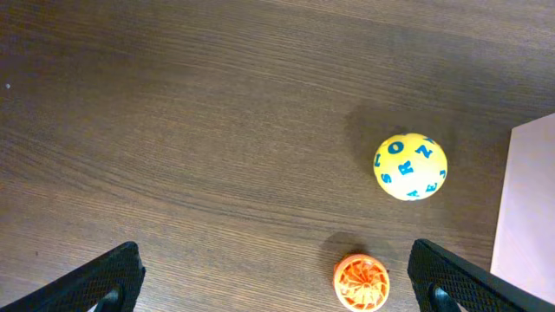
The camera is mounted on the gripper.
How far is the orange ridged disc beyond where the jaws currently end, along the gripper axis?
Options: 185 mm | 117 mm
117 mm
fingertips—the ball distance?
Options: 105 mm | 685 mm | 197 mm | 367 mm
197 mm
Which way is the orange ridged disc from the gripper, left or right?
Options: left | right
right
